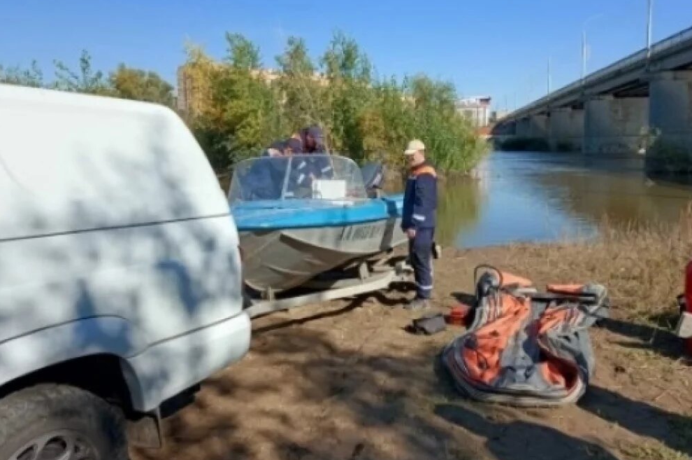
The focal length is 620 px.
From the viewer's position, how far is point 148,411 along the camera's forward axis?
9.74 ft

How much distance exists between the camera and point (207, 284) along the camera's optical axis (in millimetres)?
3266

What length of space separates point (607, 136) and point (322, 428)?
229ft

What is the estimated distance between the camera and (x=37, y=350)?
2.42 m

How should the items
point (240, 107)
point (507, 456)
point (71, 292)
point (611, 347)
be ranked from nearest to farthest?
point (71, 292), point (507, 456), point (611, 347), point (240, 107)

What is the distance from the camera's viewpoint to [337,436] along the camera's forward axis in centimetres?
379

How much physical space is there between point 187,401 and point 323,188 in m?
3.65

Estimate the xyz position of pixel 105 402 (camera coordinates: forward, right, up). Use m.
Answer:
(2.86, -1.09, -0.78)

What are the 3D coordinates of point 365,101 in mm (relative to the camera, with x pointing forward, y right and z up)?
(29981, 942, 6185)

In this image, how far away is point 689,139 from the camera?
4173 cm

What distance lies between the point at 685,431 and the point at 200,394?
327cm

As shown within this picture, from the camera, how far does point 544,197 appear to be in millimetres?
25553

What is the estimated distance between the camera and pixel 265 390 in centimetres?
455

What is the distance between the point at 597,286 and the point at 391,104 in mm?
26055

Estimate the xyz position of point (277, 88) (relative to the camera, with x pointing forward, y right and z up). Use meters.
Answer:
(27.40, -2.98, 6.20)

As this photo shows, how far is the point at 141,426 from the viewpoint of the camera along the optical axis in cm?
314

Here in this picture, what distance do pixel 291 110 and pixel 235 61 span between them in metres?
5.84

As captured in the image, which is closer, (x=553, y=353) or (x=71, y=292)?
(x=71, y=292)

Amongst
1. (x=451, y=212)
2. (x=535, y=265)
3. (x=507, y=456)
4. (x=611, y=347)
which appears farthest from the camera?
(x=451, y=212)

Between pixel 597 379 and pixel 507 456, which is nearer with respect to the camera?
pixel 507 456

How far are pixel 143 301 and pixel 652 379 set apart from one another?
371 centimetres

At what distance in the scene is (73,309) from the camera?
2.56 m
